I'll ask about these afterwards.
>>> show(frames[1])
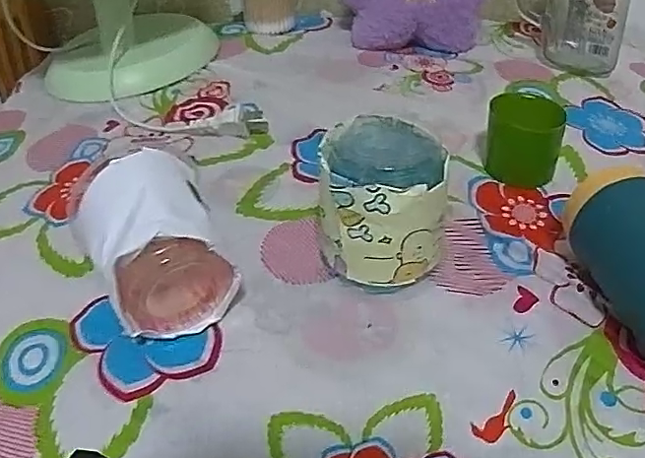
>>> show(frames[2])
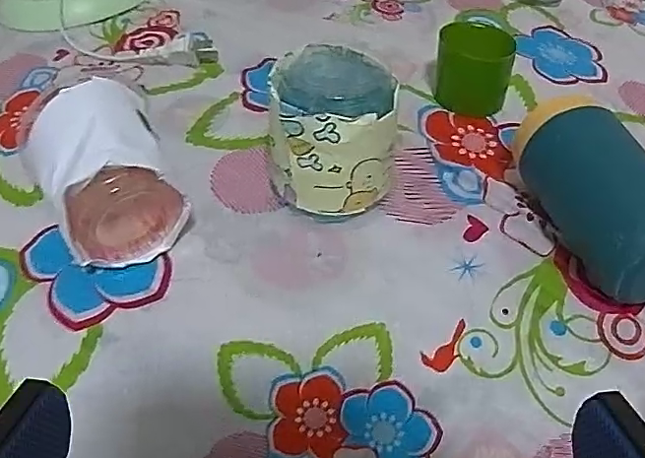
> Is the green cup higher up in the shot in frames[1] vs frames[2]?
No
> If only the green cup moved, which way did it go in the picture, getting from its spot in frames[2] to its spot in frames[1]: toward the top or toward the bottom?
Toward the bottom
